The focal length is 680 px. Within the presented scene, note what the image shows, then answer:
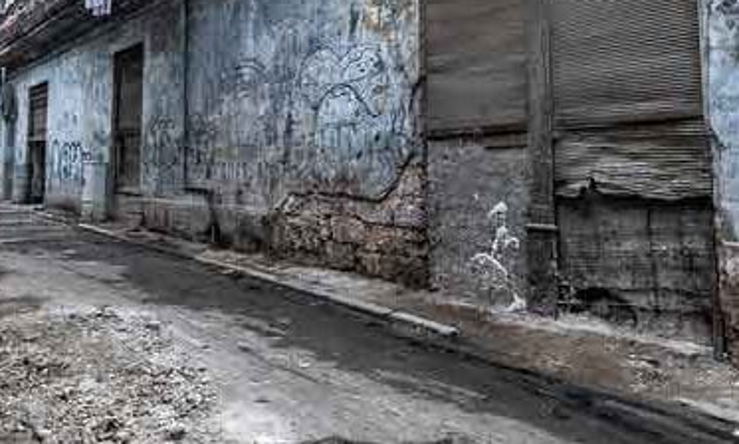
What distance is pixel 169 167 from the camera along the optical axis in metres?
13.5

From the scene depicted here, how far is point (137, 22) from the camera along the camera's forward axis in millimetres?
14784

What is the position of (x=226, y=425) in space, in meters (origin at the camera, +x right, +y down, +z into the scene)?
(-0.79, 1.12, 3.81)

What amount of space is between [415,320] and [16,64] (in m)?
21.2

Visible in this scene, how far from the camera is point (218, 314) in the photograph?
6.95 metres

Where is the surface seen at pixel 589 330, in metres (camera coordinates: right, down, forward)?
(1.98, 0.97, 6.18)

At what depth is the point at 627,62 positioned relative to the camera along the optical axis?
20.0 feet

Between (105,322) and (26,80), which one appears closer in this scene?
(105,322)

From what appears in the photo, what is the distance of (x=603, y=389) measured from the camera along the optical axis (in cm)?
487

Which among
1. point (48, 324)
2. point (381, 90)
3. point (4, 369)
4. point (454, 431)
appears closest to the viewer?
point (454, 431)

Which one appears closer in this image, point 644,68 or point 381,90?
point 644,68

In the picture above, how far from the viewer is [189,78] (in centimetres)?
1286

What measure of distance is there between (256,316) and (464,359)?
7.62 feet

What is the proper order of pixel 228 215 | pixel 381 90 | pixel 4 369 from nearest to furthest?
pixel 4 369 → pixel 381 90 → pixel 228 215

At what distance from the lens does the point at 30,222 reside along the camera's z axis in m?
16.0

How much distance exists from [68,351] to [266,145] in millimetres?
5955

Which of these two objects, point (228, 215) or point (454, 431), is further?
point (228, 215)

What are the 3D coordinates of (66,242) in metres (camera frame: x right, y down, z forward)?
(-5.61, 0.38, 12.51)

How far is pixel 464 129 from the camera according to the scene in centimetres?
748

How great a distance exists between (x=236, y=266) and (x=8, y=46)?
15.7 m

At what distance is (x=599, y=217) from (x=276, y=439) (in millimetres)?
3920

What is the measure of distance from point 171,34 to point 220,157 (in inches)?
135

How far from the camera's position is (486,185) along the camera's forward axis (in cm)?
730
